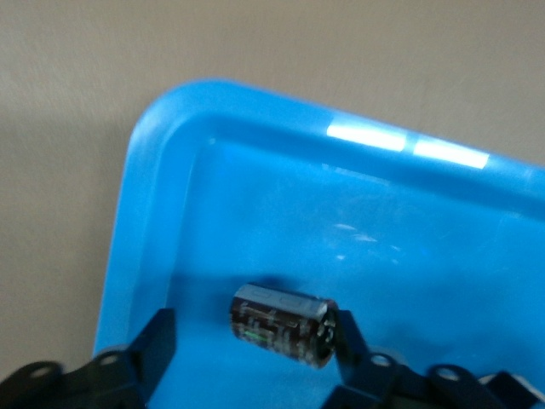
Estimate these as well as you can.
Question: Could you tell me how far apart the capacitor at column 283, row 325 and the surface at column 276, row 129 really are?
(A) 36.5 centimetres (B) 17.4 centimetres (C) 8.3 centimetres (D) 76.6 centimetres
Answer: C

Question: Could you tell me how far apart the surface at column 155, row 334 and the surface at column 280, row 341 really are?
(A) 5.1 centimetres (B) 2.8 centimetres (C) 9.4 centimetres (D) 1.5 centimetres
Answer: A

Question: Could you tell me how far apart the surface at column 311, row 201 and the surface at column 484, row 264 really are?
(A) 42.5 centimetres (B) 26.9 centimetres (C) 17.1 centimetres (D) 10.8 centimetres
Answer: D

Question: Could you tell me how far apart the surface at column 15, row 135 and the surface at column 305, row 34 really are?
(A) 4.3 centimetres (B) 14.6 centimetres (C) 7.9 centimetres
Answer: B

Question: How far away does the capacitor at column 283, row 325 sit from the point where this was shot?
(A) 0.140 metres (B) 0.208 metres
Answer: A

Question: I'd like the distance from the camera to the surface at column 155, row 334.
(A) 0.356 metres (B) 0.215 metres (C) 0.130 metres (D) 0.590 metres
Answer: C

